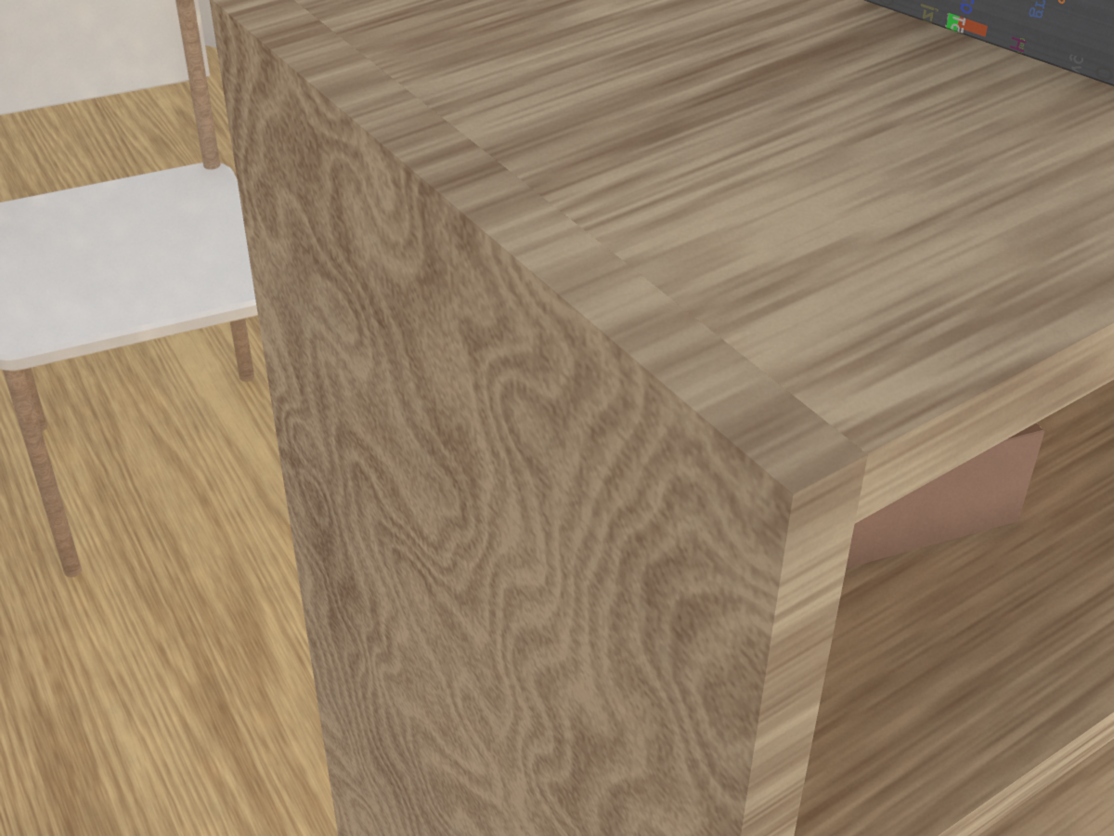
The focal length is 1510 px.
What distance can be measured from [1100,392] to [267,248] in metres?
0.252

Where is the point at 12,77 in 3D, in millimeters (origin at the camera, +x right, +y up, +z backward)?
(-831, 519, -2305)

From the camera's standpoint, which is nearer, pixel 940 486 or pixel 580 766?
pixel 580 766

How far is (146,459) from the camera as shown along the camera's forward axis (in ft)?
8.729

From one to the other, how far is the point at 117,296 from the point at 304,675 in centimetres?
63.5

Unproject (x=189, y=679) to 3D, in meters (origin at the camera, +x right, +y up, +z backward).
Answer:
(-0.557, -0.397, -2.293)

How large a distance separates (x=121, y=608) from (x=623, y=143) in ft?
7.392

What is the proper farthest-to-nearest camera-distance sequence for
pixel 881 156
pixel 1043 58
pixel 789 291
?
pixel 1043 58, pixel 881 156, pixel 789 291

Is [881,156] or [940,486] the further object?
[940,486]

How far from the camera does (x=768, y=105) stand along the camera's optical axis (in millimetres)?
299

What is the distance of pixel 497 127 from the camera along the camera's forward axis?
0.292 m

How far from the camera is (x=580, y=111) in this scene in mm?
297

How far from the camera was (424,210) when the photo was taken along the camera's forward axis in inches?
11.08

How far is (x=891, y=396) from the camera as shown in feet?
0.763

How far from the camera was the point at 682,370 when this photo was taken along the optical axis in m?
0.236

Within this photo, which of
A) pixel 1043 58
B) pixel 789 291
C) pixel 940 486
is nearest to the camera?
pixel 789 291

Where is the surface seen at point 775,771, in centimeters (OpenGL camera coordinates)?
(3.8, -6.2, -26.5)

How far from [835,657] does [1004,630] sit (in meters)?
0.045

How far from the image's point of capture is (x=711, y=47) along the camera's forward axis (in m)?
0.317

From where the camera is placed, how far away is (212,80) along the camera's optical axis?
12.077 ft

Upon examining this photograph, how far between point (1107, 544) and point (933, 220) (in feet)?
0.570

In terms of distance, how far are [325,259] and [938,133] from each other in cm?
13.3

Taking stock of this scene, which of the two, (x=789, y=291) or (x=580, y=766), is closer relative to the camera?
(x=789, y=291)
